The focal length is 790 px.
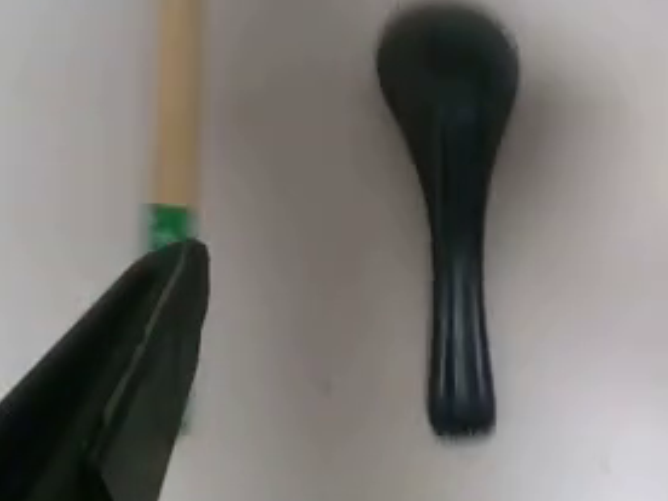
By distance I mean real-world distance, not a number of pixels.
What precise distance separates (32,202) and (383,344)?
0.123 meters

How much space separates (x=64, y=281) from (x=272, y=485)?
0.095 meters

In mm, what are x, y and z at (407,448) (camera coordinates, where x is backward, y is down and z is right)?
(-262, 67, 25)

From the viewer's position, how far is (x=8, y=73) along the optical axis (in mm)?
278

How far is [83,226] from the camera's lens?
0.898ft

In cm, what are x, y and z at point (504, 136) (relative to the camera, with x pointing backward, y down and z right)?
(-26.6, -3.9, 5.8)

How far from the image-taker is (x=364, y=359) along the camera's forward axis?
0.870ft

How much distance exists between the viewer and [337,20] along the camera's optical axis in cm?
27.2

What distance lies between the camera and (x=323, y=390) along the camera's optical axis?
265 mm

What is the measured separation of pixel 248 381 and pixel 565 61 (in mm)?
151

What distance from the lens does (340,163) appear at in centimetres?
27.1

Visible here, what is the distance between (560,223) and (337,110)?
85 millimetres

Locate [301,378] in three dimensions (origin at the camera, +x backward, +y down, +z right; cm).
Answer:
(-26.6, 4.3, -1.0)

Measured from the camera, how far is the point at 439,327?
0.830 ft

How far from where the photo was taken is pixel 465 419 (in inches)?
9.82

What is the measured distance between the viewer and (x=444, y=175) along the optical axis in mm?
251

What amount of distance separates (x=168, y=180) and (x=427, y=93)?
89 millimetres
